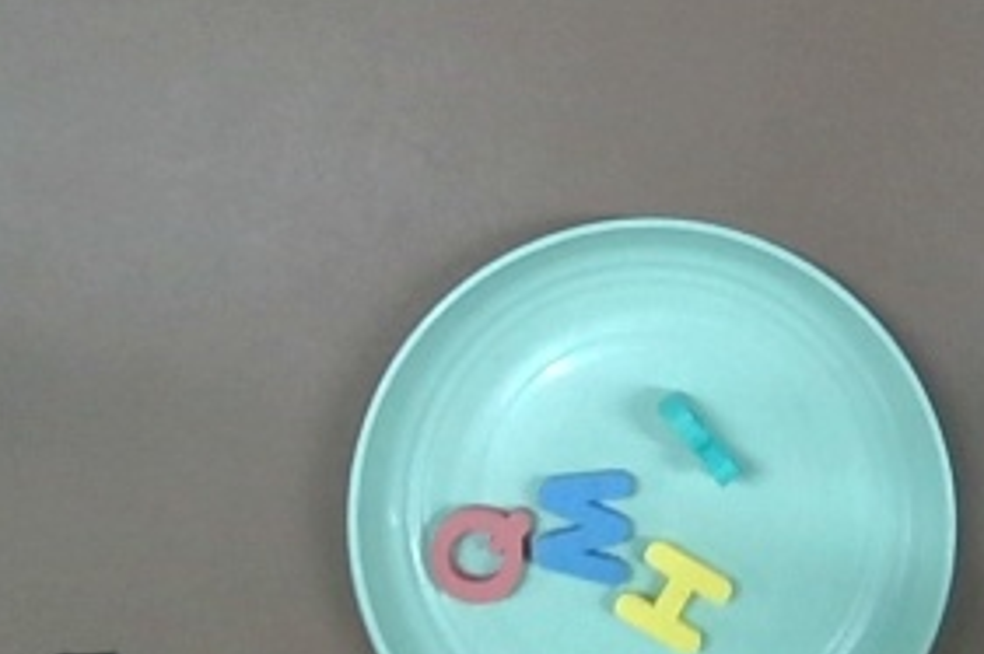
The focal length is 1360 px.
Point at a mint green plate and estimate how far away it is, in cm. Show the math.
Pixel: (537, 372)
Endpoints: (351, 524), (954, 524)
Apparent span = 954 - 351 = 603 px
Physical span ≈ 19.9 cm
Distance from the camera = focal length · physical span / apparent span = 1360 · 19.9 / 603 = 44.9 cm
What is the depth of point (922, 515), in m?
0.45
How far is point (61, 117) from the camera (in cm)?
48.5
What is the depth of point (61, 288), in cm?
48.2
